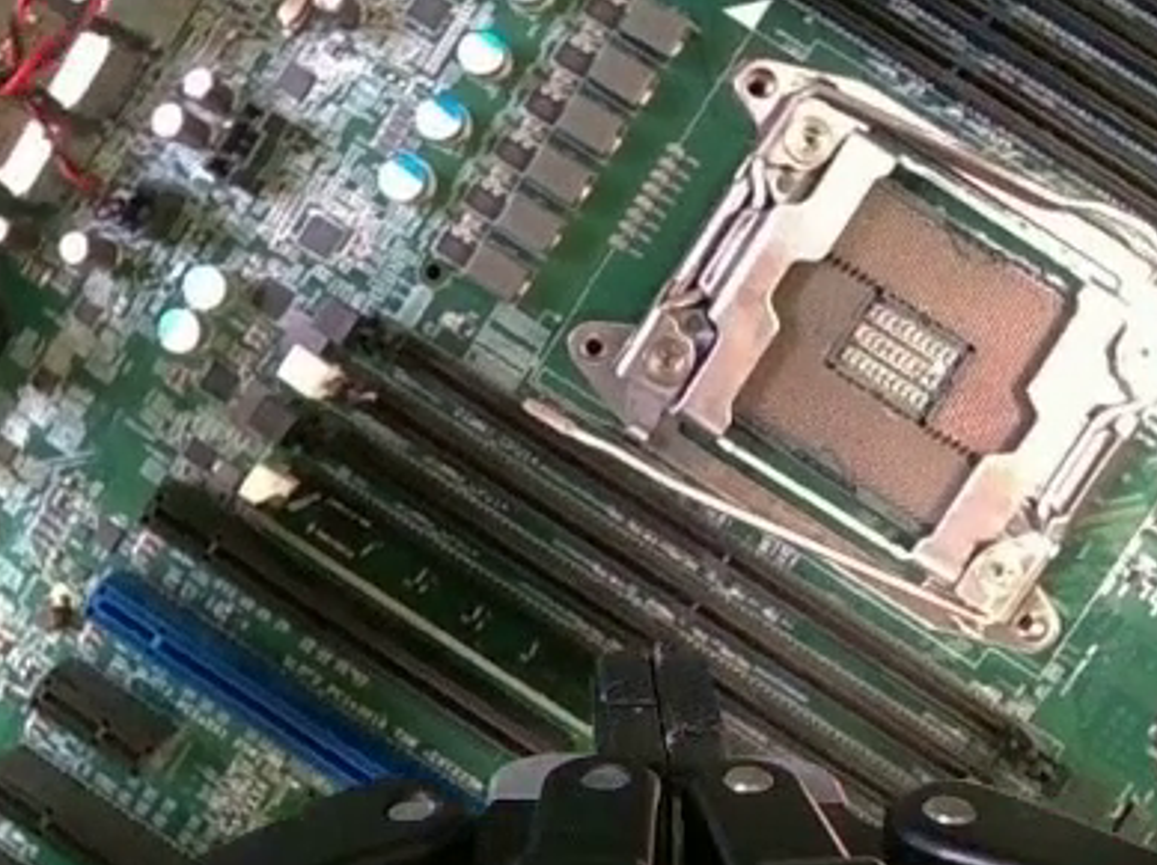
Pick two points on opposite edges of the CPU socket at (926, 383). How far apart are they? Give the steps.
True span ≈ 7.7 cm
Edge pixels: (818, 554), (1051, 188)
Apparent span = √((1051 - 818)² + (554 - 188)²) = 434 px
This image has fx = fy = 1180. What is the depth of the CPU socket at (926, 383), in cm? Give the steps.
Distance from the camera = focal length × true span / apparent span = 1180 × 7.7 / 434 = 20.9 cm
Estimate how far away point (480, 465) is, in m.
0.21
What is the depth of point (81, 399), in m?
0.22
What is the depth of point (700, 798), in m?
0.11
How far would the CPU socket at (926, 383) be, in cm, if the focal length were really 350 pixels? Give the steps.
Distance from the camera = focal length × true span / apparent span = 350 × 7.7 / 434 = 6.2 cm
